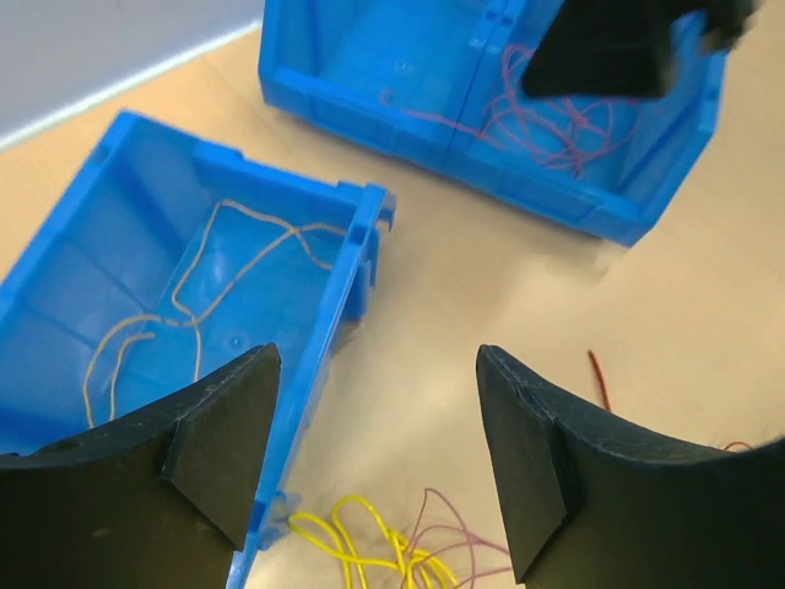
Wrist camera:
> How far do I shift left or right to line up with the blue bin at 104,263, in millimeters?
Close to 157 mm to the left.
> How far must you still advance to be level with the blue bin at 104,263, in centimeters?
About 10.4 cm, forward only.
